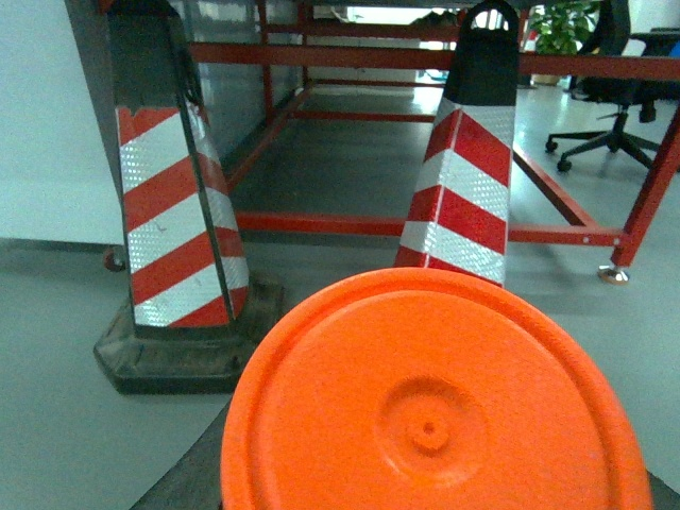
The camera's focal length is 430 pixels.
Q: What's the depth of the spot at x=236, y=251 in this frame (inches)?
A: I'd say 34.3 in.
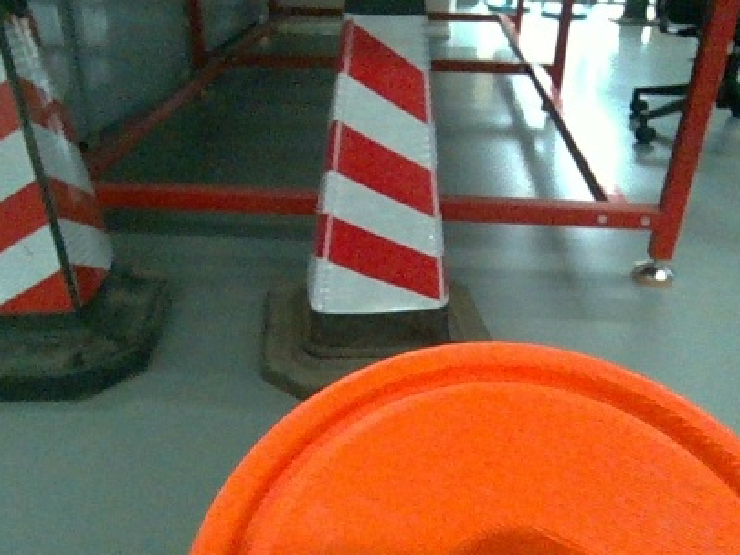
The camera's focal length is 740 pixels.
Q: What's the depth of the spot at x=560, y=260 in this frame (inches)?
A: I'd say 61.0 in.
